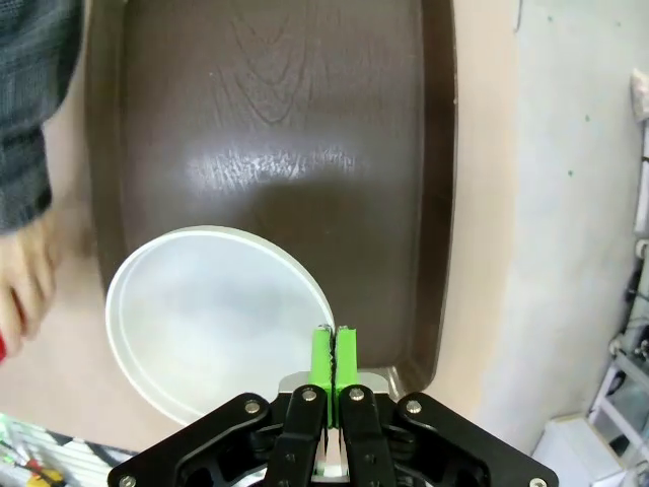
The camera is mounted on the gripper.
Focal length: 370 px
Question: Find the real distance, not the image one, between the tray at column 275, row 113 and the bowl at column 208, row 316. Measure in metres.
Answer: 0.159 metres

Question: Camera distance of the bowl at column 208, row 316? Measure in metres.
Answer: 0.186 metres

Question: How long would a straight line from the surface at column 172, row 106 to the surface at column 466, row 218 be? Measure in metres.
Answer: 0.255 metres

Question: What's the camera's distance to the tray at column 275, row 113? Measure in metres.
Answer: 0.262 metres

Question: Which sits in front relative to the camera, the surface at column 172, row 106 or the surface at column 481, row 349?
Answer: the surface at column 172, row 106

Question: closer one? the surface at column 548, row 78 / the surface at column 466, row 218
Answer: the surface at column 466, row 218

Question: what is distance of the surface at column 160, row 248 to the camera
Measure in metres.
Answer: 0.164 metres

